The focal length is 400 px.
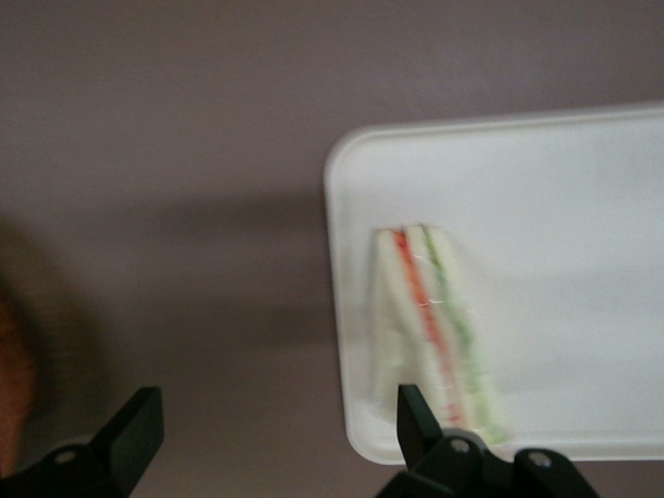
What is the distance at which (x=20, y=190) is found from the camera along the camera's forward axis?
0.306m

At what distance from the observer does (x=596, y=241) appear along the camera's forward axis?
0.288 meters

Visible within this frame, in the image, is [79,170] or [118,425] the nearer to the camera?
[118,425]

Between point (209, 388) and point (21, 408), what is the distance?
144 mm

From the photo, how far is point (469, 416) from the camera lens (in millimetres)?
281

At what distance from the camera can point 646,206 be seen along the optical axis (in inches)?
11.05

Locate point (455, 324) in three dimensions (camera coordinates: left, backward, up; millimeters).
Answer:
(-85, -284, -49)

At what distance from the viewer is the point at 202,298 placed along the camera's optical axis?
31.9 centimetres

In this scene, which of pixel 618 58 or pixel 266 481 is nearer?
pixel 618 58

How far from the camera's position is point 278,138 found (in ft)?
0.938

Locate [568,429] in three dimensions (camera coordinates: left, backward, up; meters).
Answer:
(-0.189, -0.324, -0.142)

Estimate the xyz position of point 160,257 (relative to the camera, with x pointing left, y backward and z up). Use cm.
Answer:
(13.6, -31.3, -0.3)

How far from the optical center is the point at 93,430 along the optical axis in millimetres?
353

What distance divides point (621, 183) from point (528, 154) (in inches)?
2.70

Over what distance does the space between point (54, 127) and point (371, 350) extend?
11.45 inches

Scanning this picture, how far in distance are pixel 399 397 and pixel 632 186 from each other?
0.817 feet

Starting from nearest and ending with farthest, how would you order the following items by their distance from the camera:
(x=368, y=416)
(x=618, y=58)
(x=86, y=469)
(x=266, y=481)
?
(x=86, y=469) → (x=618, y=58) → (x=368, y=416) → (x=266, y=481)

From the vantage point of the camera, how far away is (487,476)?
0.322 feet

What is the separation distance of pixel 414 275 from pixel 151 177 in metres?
0.206

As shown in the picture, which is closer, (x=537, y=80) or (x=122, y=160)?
(x=537, y=80)

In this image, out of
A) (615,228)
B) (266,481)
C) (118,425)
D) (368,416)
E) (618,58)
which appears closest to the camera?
(118,425)

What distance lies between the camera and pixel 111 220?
1.010 ft

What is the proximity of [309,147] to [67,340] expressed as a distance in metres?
0.257
